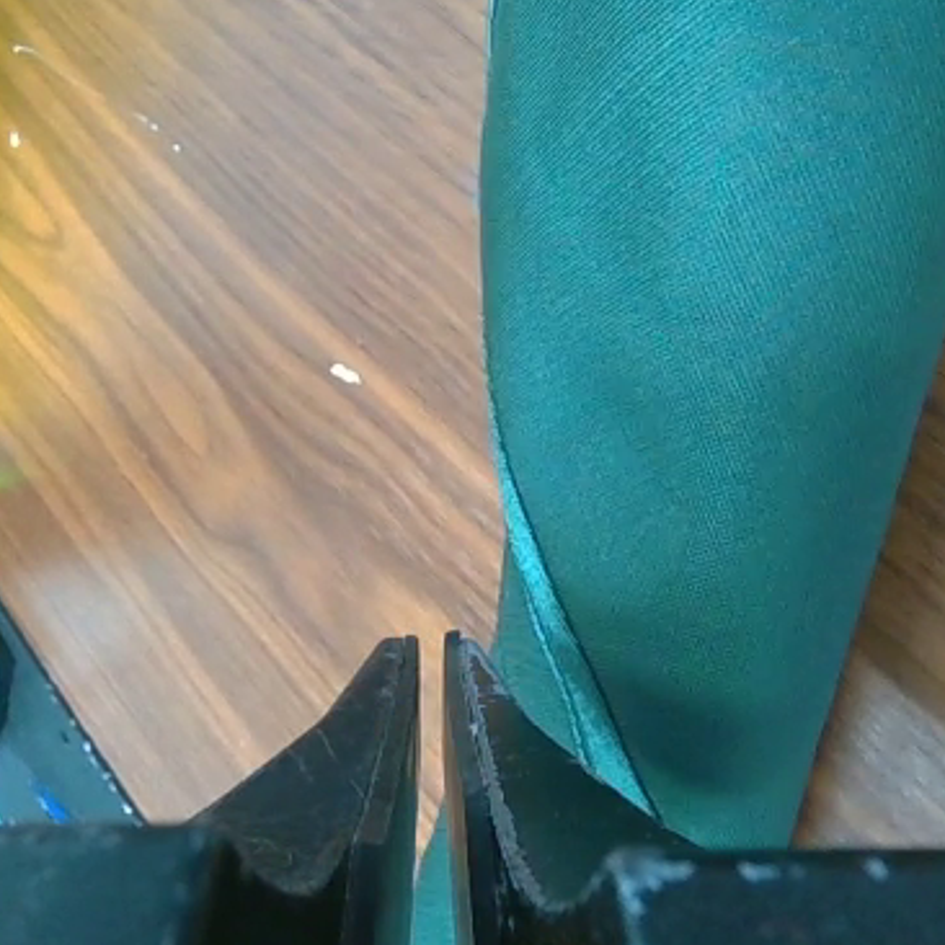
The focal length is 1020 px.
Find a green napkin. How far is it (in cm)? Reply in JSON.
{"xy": [752, 94], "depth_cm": 10.7}
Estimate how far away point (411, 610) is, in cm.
22.9
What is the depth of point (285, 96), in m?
0.208
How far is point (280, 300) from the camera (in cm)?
22.9
